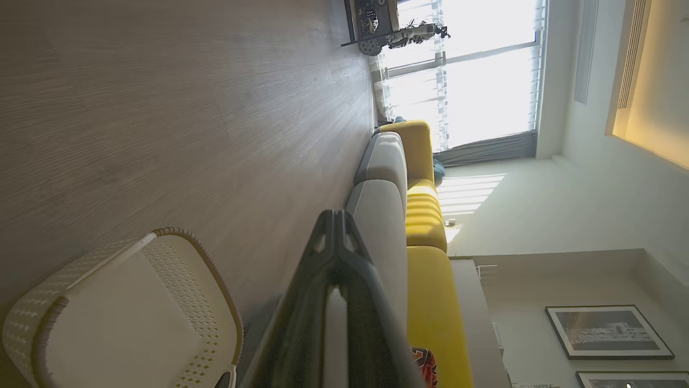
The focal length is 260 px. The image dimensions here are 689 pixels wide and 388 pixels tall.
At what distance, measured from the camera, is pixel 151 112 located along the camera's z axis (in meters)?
0.498

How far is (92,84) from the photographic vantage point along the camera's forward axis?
0.403 metres

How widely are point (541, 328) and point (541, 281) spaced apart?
498 millimetres

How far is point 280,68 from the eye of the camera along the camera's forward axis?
1031 mm

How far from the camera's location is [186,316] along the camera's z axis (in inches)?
17.56

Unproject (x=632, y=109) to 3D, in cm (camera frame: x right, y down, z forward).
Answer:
(294.2, -77.4, 248.6)

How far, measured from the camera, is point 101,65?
0.417 meters

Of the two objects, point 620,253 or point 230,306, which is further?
point 620,253

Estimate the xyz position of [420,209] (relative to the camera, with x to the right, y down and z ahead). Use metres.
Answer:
(0.704, 0.221, 2.364)

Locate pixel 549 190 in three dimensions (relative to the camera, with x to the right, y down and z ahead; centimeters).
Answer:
(229.5, 5.7, 284.0)

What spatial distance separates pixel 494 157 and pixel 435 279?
8.895ft

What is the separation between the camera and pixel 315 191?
1.264 meters

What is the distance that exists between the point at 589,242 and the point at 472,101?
2.193m

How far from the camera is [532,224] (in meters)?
2.402

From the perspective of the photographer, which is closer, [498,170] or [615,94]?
[615,94]

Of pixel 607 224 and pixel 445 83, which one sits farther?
pixel 445 83

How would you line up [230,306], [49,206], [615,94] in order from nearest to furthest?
1. [49,206]
2. [230,306]
3. [615,94]

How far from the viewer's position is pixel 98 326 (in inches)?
13.28

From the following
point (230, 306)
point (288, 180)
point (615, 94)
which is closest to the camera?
point (230, 306)

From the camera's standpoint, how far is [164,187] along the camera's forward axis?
512mm

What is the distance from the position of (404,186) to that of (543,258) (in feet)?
4.291

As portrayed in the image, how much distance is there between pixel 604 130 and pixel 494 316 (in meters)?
2.378

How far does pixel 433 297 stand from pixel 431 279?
0.150m
